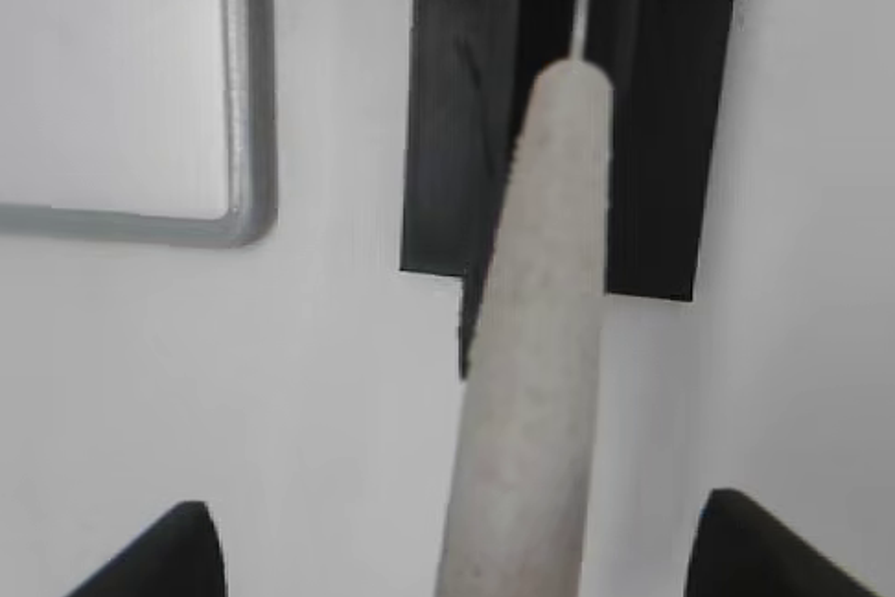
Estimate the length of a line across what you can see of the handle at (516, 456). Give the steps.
Real size ≈ 1.7 cm
Endpoints: (457, 448), (590, 467)
Size in pixels = √((590 - 457)² + (467 - 448)²) = 134 px
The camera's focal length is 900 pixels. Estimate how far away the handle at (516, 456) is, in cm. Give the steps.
Distance from the camera = focal length · real size / size in pixels = 900 · 1.7 / 134 = 11.4 cm
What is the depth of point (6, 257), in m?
0.26
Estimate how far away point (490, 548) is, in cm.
10.6
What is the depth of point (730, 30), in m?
0.22
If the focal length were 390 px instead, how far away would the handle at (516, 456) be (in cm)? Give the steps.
Distance from the camera = focal length · real size / size in pixels = 390 · 1.7 / 134 = 4.9 cm
